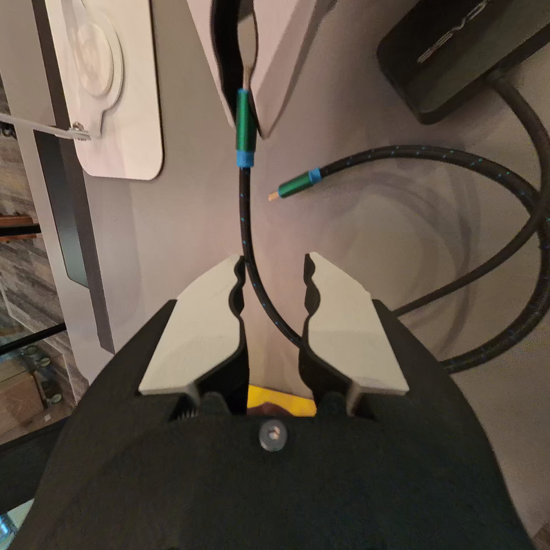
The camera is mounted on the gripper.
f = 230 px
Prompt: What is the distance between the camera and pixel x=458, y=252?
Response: 15.8 cm

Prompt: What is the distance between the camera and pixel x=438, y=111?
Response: 12.5 cm

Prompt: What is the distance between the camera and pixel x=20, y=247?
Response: 229.8 cm

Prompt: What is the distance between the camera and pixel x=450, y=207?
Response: 15.3 cm

